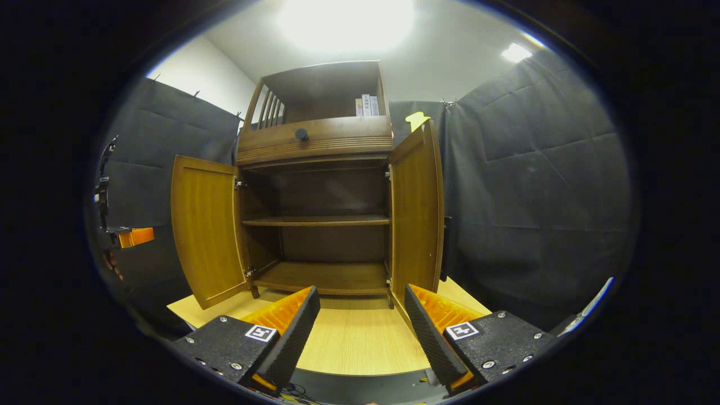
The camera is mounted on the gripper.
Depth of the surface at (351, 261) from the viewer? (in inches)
~31.3 inches

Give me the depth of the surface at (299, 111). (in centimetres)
~85.4 centimetres

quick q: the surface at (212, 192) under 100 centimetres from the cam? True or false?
true

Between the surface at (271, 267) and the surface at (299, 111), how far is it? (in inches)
~36.9 inches

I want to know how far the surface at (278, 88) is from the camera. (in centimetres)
~68.1 centimetres

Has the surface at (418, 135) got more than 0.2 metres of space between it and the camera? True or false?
true

